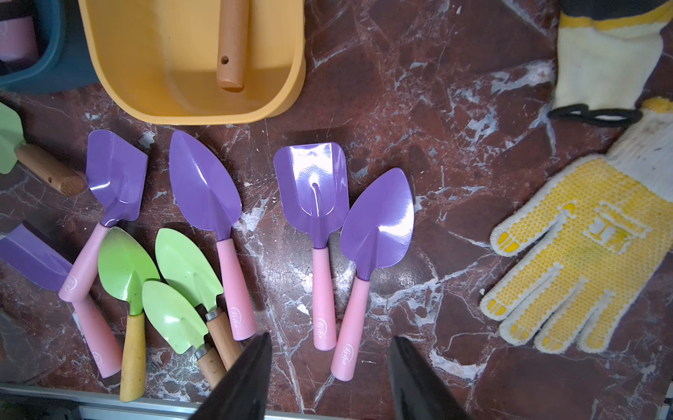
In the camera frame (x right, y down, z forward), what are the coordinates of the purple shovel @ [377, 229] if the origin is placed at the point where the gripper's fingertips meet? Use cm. (5.0, -3.3, 15.0)
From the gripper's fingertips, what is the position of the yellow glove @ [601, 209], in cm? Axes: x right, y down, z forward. (24.8, -5.3, 12.0)
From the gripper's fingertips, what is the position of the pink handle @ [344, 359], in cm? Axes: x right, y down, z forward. (1.6, 9.5, 15.4)
